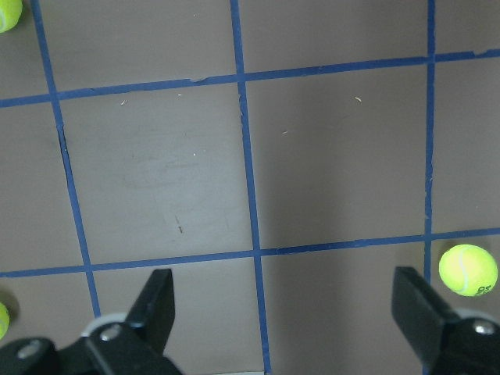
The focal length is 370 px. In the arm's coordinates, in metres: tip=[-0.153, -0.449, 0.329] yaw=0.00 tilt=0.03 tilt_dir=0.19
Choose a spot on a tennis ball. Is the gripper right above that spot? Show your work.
Tennis ball: at (467, 267)
Going straight down, the gripper lands at: (264, 165)
Offset right in the image ≈ 0.254 m
Offset up in the image ≈ -0.127 m
Image right, in the arm's axes = (cos(yaw), sin(yaw)) = (cos(0.00), sin(0.00)) = (1.000, 0.000)
Image up, in the arm's axes = (-sin(yaw), cos(yaw)) = (0.000, 1.000)
Move = offset right · image right + offset up · image up = 0.254 · (1.000, 0.000) + (-0.127) · (0.000, 1.000) = (0.254, -0.127) m
New position = tip + move = (-0.153, -0.449) + (0.254, -0.127) = (0.101, -0.576) m
Length of the move = √(0.254² + (-0.127)²) = 0.284 m
Lined up (within 0.02 m)? 0.284 ≥ 0.02, so no
